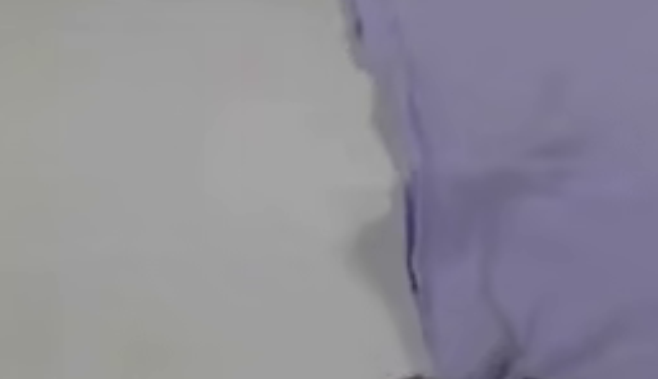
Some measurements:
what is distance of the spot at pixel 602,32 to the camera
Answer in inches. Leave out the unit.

17.0

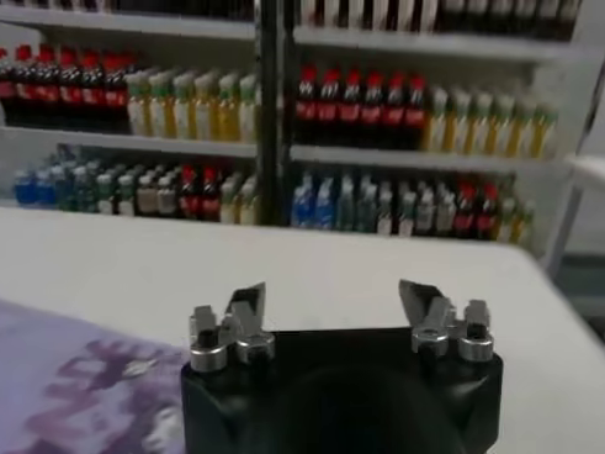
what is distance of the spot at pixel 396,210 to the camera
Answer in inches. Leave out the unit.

56.4

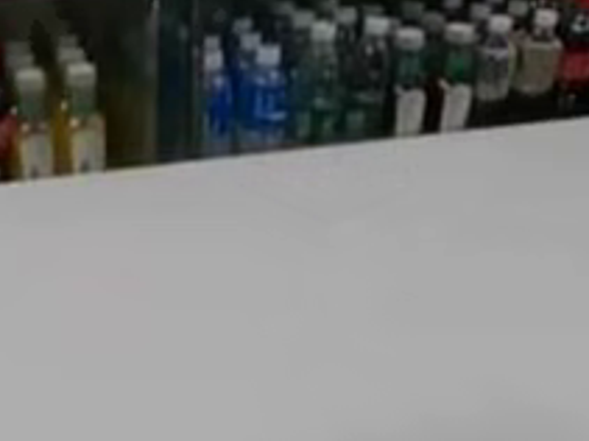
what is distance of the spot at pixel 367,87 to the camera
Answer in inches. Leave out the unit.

55.2

